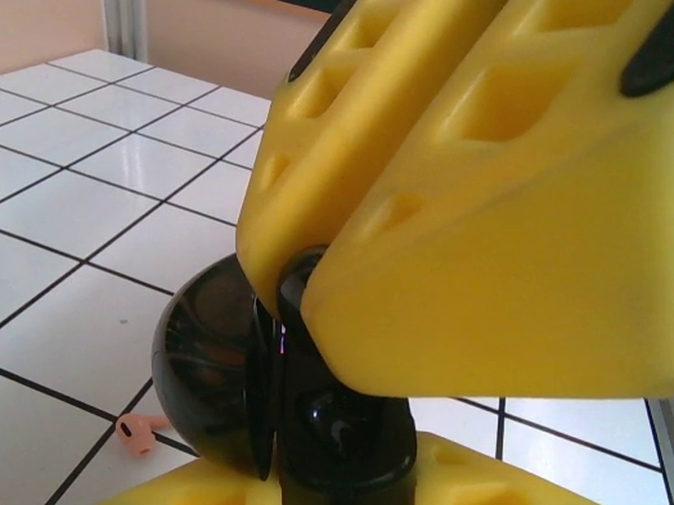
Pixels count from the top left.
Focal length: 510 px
(1) Depth of the point at (224, 359) from the viewer? Report lengths in millimetres.
Solution: roughly 64 mm
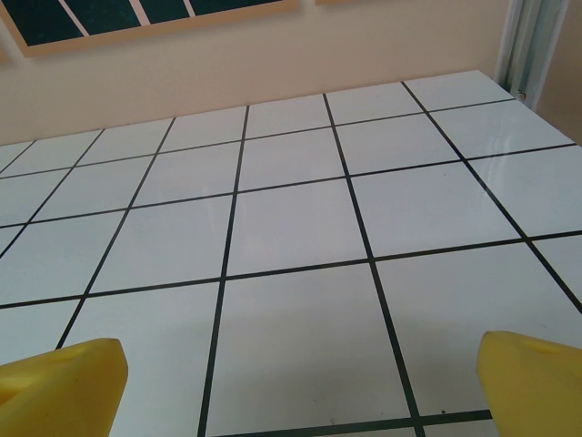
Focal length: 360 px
(2) Depth of the point at (153, 372) from the viewer? Report lengths in millimetres.
Solution: roughly 197 mm
